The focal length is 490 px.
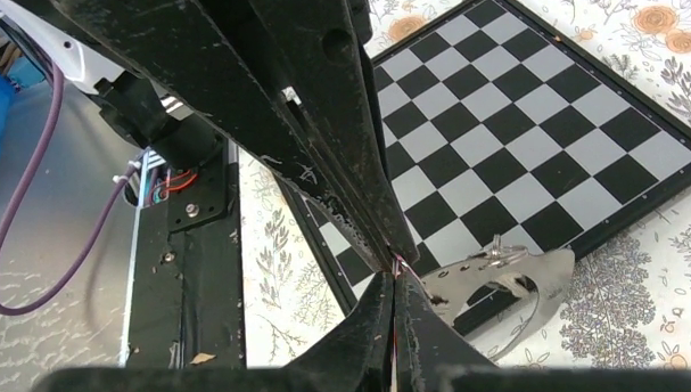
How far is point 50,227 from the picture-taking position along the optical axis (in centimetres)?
62.8

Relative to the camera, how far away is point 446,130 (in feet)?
1.50

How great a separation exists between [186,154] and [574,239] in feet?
1.32

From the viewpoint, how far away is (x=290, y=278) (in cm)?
46.1

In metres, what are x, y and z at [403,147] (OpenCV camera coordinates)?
(0.056, -0.045, 0.467)

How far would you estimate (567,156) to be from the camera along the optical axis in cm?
39.8

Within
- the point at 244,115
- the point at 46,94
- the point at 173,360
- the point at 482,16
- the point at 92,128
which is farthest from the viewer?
the point at 46,94

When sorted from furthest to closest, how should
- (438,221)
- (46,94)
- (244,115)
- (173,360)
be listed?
(46,94) > (173,360) > (438,221) > (244,115)

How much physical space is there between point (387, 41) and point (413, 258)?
46.9 centimetres

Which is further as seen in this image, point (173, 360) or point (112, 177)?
point (112, 177)

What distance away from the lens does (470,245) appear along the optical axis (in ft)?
1.28

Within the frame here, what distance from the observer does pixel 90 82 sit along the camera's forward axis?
44.3cm

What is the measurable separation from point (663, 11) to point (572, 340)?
1.149ft

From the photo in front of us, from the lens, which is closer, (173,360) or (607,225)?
(607,225)

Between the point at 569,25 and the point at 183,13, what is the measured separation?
0.50 meters

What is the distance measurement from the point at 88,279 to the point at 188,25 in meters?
0.53

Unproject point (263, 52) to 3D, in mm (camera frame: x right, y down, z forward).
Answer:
(-19, -33, 120)

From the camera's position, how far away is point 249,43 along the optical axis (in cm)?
11.8

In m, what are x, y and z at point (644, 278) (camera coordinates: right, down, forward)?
(0.224, 0.061, 0.343)

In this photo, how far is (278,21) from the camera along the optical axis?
4.43 inches

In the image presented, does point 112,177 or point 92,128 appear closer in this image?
point 112,177

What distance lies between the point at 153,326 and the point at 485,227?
1.075 feet

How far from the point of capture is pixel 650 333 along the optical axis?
1.058ft
